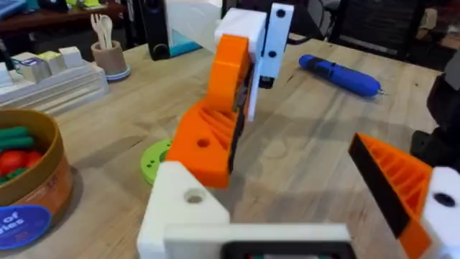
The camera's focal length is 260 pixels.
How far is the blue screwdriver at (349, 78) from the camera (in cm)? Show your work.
True size ≈ 21.4 cm
Edges: (301, 57), (384, 94)
Apparent size = √((384 − 301)² + (94 − 57)²) = 91 px
Distance from the camera = focal length × true size / apparent size = 260 × 21.4 / 91 = 61.1 cm
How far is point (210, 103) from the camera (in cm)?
17.3
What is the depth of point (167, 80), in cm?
59.4
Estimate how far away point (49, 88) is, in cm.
46.2
